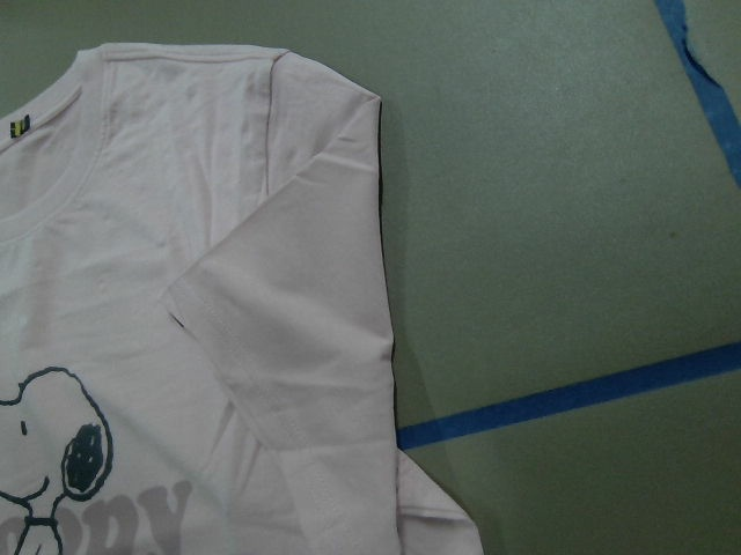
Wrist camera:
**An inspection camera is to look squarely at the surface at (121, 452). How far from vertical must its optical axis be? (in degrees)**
0°.

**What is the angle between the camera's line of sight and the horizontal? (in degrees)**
69°.

